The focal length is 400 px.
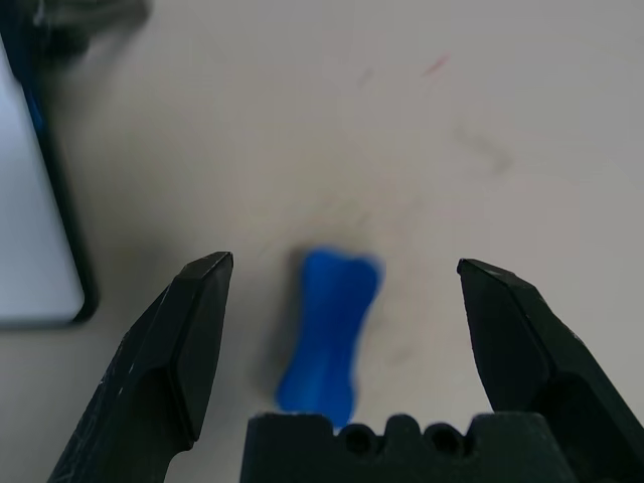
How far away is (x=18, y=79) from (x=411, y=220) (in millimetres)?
154

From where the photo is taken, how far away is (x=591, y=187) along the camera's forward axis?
0.183 metres

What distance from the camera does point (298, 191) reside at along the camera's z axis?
0.176m

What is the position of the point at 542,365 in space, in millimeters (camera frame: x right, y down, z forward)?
(46, 25, 79)

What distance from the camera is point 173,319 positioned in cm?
8.5

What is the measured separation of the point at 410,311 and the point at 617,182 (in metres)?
0.118

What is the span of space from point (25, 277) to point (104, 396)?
11.6 centimetres

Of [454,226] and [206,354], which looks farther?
[454,226]

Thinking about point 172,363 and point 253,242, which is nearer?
point 172,363

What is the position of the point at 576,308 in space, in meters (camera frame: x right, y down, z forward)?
(0.112, 0.029, 0.169)

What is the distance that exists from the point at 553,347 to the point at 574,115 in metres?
0.159

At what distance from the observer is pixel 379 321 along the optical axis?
6.50 inches

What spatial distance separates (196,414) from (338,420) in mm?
76

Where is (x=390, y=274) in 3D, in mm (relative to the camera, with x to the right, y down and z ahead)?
(32, 14, 171)

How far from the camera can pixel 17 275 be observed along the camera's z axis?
0.153 m

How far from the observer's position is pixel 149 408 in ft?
0.240

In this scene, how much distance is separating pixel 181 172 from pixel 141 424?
4.66 inches

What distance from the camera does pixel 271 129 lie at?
17.3cm

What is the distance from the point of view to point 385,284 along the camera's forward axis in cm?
17.0

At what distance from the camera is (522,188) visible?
182 millimetres

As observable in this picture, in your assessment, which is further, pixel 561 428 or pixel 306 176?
pixel 306 176
